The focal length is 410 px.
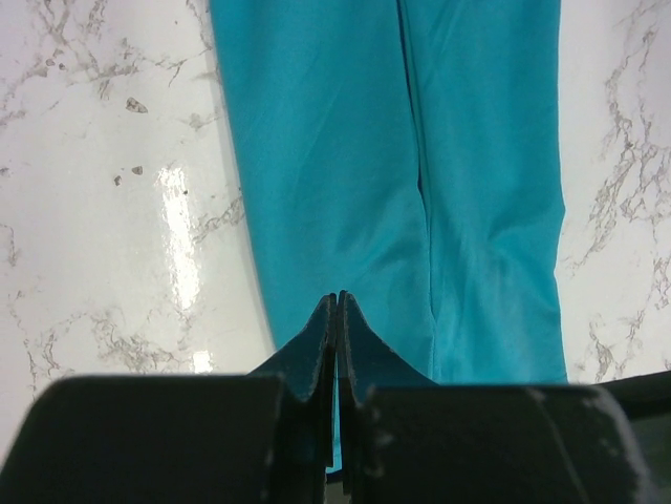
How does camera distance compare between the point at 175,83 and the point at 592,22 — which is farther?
the point at 592,22

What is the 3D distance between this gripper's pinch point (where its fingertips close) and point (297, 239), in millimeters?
102

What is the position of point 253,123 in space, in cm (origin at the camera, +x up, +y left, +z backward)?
(7.2, 4.9, -22.7)

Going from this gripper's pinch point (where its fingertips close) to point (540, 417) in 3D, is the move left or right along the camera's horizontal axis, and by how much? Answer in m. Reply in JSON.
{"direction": "right", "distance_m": 0.017}

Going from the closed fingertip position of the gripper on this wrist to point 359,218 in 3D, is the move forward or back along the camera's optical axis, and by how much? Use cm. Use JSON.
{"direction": "forward", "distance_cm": 10.1}

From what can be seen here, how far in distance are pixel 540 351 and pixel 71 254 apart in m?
0.306

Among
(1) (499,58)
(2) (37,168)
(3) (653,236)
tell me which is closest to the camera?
(2) (37,168)

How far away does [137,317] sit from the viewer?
9.47 inches

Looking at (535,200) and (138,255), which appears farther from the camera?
(535,200)

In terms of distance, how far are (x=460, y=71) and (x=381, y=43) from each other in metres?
0.050

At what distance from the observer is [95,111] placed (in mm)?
214

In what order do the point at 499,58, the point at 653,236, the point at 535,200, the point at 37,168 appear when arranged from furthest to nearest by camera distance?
the point at 653,236
the point at 535,200
the point at 499,58
the point at 37,168

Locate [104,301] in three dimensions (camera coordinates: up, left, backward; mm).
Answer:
(-28, 137, -235)

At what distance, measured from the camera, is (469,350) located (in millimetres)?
278

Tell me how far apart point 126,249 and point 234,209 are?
0.064m

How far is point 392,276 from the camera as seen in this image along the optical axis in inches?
10.23

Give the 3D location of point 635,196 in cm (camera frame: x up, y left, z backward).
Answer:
(4.1, -21.2, -29.2)

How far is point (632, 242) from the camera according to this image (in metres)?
0.300

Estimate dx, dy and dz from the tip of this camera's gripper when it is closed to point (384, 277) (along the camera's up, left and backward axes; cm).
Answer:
(0.3, -2.9, -11.1)

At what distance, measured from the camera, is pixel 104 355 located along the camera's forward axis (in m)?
0.241

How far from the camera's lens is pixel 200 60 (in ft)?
0.720

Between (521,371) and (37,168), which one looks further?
(521,371)

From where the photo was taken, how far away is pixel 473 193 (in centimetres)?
25.8

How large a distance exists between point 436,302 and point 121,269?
0.191 metres

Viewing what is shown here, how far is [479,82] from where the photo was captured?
245 millimetres

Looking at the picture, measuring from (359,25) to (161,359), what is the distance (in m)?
0.227

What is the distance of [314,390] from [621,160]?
30.6cm
